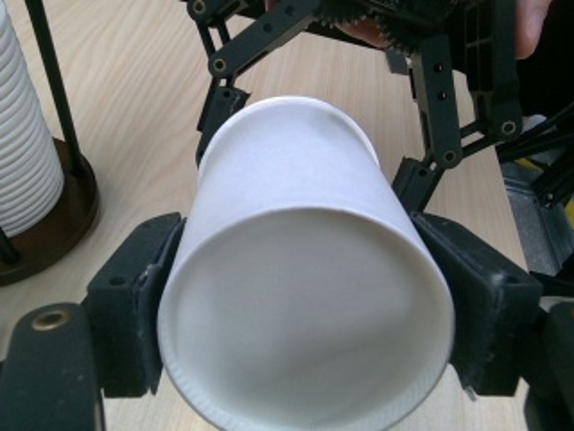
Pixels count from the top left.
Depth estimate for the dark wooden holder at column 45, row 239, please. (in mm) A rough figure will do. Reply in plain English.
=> The camera is separated from the dark wooden holder at column 45, row 239 by 197 mm.
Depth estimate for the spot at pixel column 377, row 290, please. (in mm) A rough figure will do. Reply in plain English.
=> The camera is separated from the spot at pixel column 377, row 290 by 71 mm.
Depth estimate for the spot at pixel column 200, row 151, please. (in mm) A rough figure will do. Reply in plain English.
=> The camera is separated from the spot at pixel column 200, row 151 by 161 mm.
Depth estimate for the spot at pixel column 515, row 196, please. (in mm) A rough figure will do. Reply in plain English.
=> The camera is separated from the spot at pixel column 515, row 196 by 1322 mm.
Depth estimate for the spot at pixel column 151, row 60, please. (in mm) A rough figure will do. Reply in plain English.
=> The camera is separated from the spot at pixel column 151, row 60 by 331 mm.
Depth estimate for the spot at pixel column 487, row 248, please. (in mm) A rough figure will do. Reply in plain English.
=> The camera is separated from the spot at pixel column 487, row 248 by 82 mm.
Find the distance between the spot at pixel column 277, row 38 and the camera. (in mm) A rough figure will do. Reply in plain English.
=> The spot at pixel column 277, row 38 sits 146 mm from the camera.
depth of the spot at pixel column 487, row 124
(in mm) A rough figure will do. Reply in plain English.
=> The depth of the spot at pixel column 487, row 124 is 149 mm.
